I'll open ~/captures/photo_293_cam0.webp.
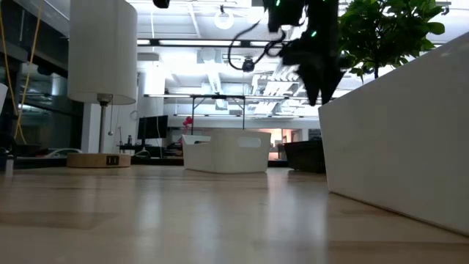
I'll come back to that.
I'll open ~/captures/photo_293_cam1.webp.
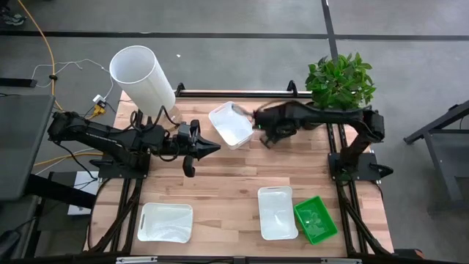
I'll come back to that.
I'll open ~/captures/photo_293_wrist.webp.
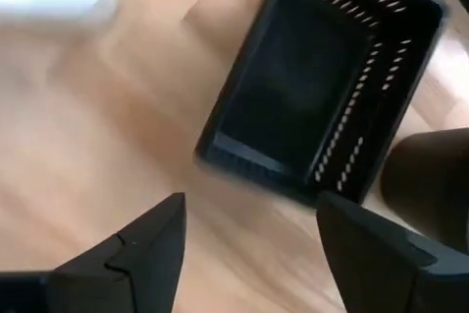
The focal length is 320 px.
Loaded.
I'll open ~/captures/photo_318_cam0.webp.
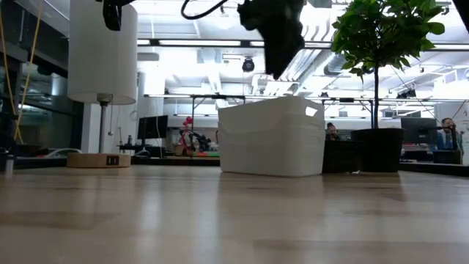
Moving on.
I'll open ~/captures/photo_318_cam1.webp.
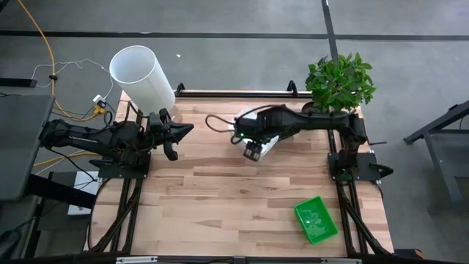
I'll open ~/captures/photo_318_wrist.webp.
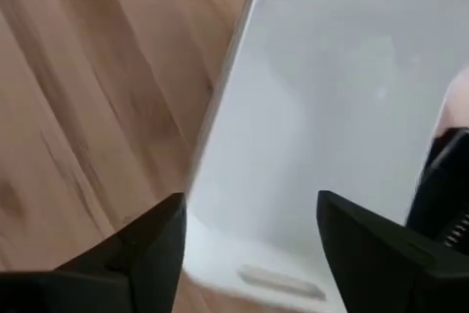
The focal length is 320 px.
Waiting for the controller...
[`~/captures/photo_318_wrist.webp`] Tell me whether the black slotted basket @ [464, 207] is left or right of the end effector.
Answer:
right
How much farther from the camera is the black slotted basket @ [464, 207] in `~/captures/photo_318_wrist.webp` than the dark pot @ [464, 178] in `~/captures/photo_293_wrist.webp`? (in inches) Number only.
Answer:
4
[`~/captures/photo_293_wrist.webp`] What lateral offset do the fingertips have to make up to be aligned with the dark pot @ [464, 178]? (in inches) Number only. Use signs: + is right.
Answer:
6
